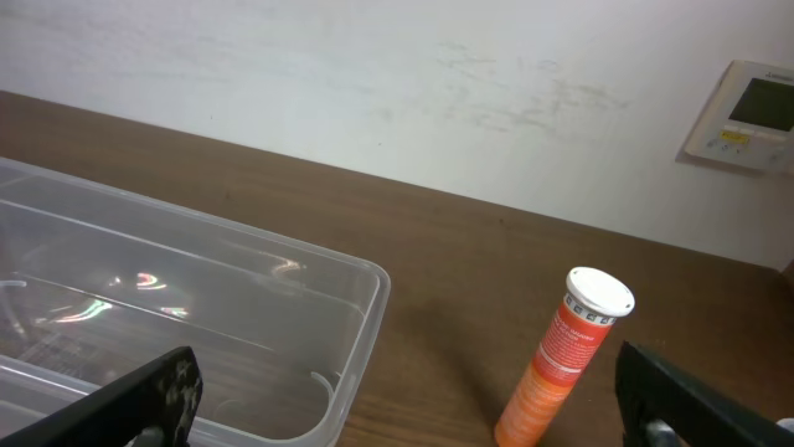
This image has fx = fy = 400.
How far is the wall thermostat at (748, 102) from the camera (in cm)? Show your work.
Physical span ~ 12.5 cm
Edges: (736, 164), (756, 64)
Span in pixels = sqrt((756 - 736)**2 + (164 - 64)**2) = 102 px
Distance from the camera = focal length * physical span / span in pixels = 400 * 12.5 / 102 = 49.0 cm
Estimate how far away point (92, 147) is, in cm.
53.7
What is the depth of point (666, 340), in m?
0.409
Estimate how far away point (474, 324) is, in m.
0.375
